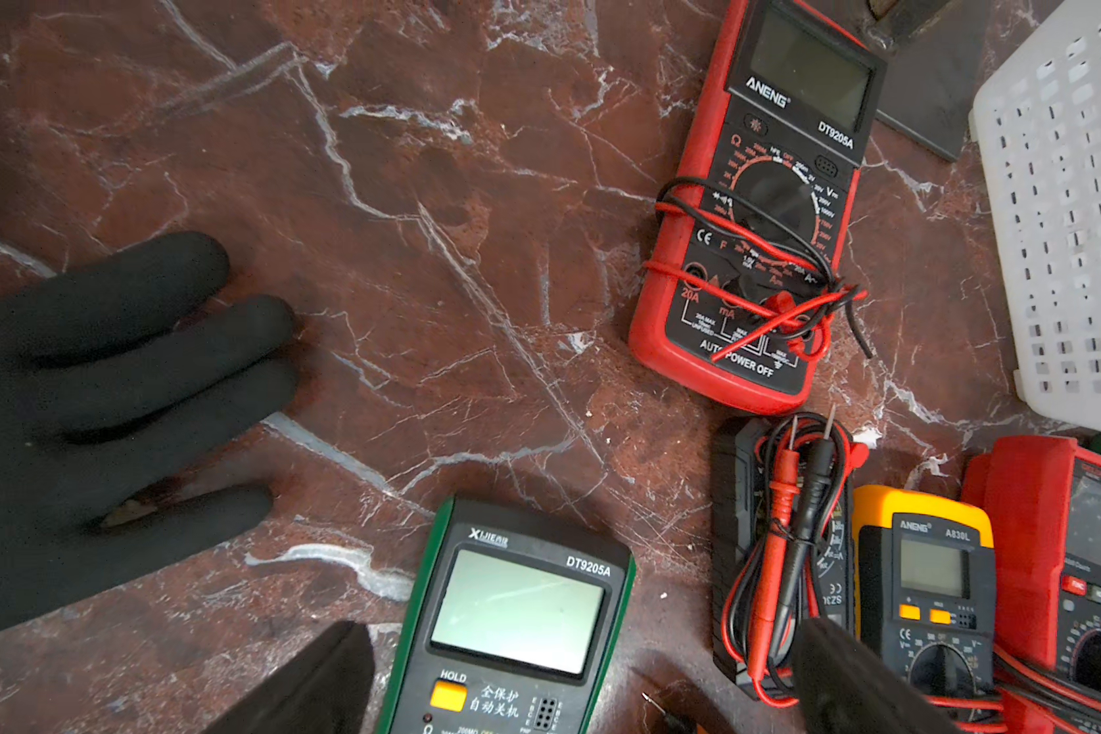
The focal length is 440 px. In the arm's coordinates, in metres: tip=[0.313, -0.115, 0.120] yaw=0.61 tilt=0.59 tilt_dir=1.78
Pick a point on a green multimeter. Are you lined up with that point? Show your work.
Green multimeter: at (524, 581)
Where the gripper would land: (526, 543)
Offset right in the picture ≈ -0.001 m
Offset up in the picture ≈ -0.015 m
Picture right, in the arm's axes = (cos(yaw), sin(yaw)) = (cos(0.61), sin(0.61)) = (0.820, 0.573)
Picture up, in the arm's axes = (-sin(yaw), cos(yaw)) = (-0.573, 0.820)
Move = offset right × picture right + offset up × picture up = -0.001 × (0.820, 0.573) + (-0.015) × (-0.573, 0.820) = (0.008, -0.013) m
Goal = tip + move = (0.313, -0.115) + (0.008, -0.013) = (0.321, -0.128) m
Length of the move = √(0.008² + (-0.013)²) = 0.015 m
Lined up (within 0.02 m)? 0.015 < 0.02, so yes
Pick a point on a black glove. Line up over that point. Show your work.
Black glove: at (94, 398)
Where the gripper would land: (526, 543)
Offset right in the picture ≈ -0.144 m
Offset up in the picture ≈ 0.052 m
Picture right, in the arm's axes = (cos(yaw), sin(yaw)) = (cos(0.61), sin(0.61)) = (0.820, 0.573)
Picture up, in the arm's axes = (-sin(yaw), cos(yaw)) = (-0.573, 0.820)
Move = offset right × picture right + offset up × picture up = -0.144 × (0.820, 0.573) + 0.052 × (-0.573, 0.820) = (-0.148, -0.040) m
Goal = tip + move = (0.313, -0.115) + (-0.148, -0.040) = (0.165, -0.155) m
Length of the move = √((-0.148)² + (-0.040)²) = 0.153 m
Lined up already (within 0.02 m)? 0.153 ≥ 0.02, so no
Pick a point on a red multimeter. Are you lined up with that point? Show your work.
Red multimeter: at (743, 294)
Where the gripper would land: (526, 543)
Offset right in the picture ≈ 0.085 m
Offset up in the picture ≈ 0.093 m
Picture right, in the arm's axes = (cos(yaw), sin(yaw)) = (cos(0.61), sin(0.61)) = (0.820, 0.573)
Picture up, in the arm's axes = (-sin(yaw), cos(yaw)) = (-0.573, 0.820)
Move = offset right × picture right + offset up × picture up = 0.085 × (0.820, 0.573) + 0.093 × (-0.573, 0.820) = (0.016, 0.125) m
Goal = tip + move = (0.313, -0.115) + (0.016, 0.125) = (0.329, 0.010) m
Length of the move = √(0.016² + 0.125²) = 0.126 m
Lined up (within 0.02 m)? 0.126 ≥ 0.02, so no
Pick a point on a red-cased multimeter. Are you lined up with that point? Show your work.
Red-cased multimeter: at (1072, 510)
Where the gripper would land: (526, 543)
Offset right in the picture ≈ 0.269 m
Offset up in the picture ≈ 0.003 m
Picture right, in the arm's axes = (cos(yaw), sin(yaw)) = (cos(0.61), sin(0.61)) = (0.820, 0.573)
Picture up, in the arm's axes = (-sin(yaw), cos(yaw)) = (-0.573, 0.820)
Move = offset right × picture right + offset up × picture up = 0.269 × (0.820, 0.573) + 0.003 × (-0.573, 0.820) = (0.219, 0.157) m
Goal = tip + move = (0.313, -0.115) + (0.219, 0.157) = (0.532, 0.042) m
Length of the move = √(0.219² + 0.157²) = 0.269 m
Lined up (within 0.02 m)? 0.269 ≥ 0.02, so no
